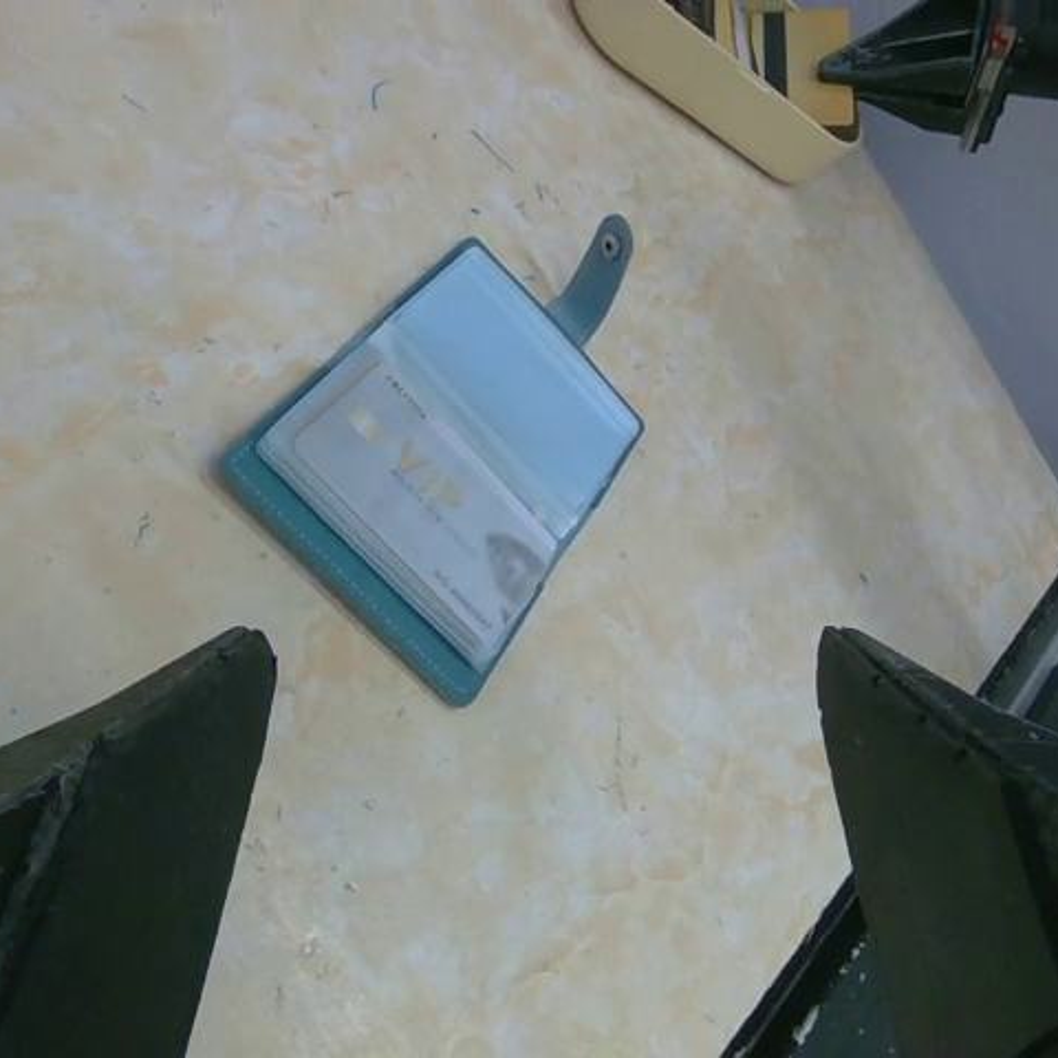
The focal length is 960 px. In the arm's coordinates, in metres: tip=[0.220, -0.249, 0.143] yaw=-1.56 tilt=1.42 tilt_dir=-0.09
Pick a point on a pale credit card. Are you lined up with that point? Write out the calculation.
Pale credit card: at (424, 497)
Going straight down, the gripper lands at: (245, 811)
Gap right in the picture: about 0.036 m
Gap up in the picture: about 0.100 m
Picture right, in the arm's axes = (cos(yaw), sin(yaw)) = (cos(-1.56), sin(-1.56)) = (0.011, -1.000)
Picture up, in the arm's axes = (-sin(yaw), cos(yaw)) = (1.000, 0.011)
Move = gap right * picture right + gap up * picture up = 0.036 * (0.011, -1.000) + 0.100 * (1.000, 0.011) = (0.100, -0.035) m
New position = tip + move = (0.220, -0.249) + (0.100, -0.035) = (0.320, -0.284) m
Length of the move = sqrt(0.100^2 + (-0.035)^2) = 0.106 m
Lined up (within 0.02 m)? 0.106 >= 0.02, so no
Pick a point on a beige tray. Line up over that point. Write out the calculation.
Beige tray: at (651, 42)
Going straight down, the gripper lands at: (245, 811)
Gap right in the picture: about 0.131 m
Gap up in the picture: about 0.388 m
Picture right, in the arm's axes = (cos(yaw), sin(yaw)) = (cos(-1.56), sin(-1.56)) = (0.011, -1.000)
Picture up, in the arm's axes = (-sin(yaw), cos(yaw)) = (1.000, 0.011)
Move = gap right * picture right + gap up * picture up = 0.131 * (0.011, -1.000) + 0.388 * (1.000, 0.011) = (0.389, -0.127) m
New position = tip + move = (0.220, -0.249) + (0.389, -0.127) = (0.609, -0.376) m
Length of the move = sqrt(0.389^2 + (-0.127)^2) = 0.409 m
Lined up before moving (within 0.02 m)? 0.409 >= 0.02, so no
